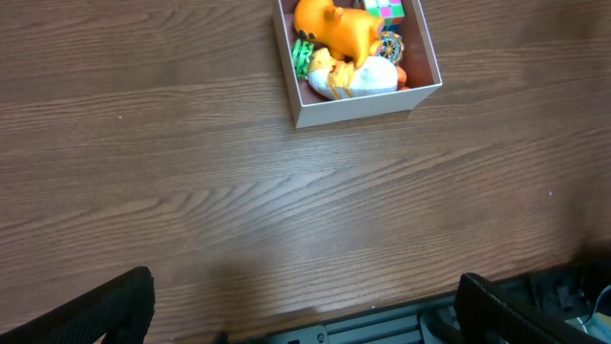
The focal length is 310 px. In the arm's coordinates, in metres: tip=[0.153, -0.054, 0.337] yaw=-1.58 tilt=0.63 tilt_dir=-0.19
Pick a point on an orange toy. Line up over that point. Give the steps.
Orange toy: at (342, 28)
Spot straight below the gripper: (272, 236)
Gap right in the picture ≈ 0.082 m
Gap up in the picture ≈ 0.278 m
Picture right, in the arm's axes = (cos(yaw), sin(yaw)) = (cos(-1.58), sin(-1.58)) = (-0.009, -1.000)
Picture up, in the arm's axes = (-sin(yaw), cos(yaw)) = (1.000, -0.009)
Move = gap right × picture right + gap up × picture up = 0.082 × (-0.009, -1.000) + 0.278 × (1.000, -0.009) = (0.277, -0.085) m
Target = tip + move = (0.153, -0.054) + (0.277, -0.085) = (0.430, -0.139) m
Length of the move = √(0.277² + (-0.085)²) = 0.290 m
Lined up already (within 0.02 m)? 0.290 ≥ 0.02, so no
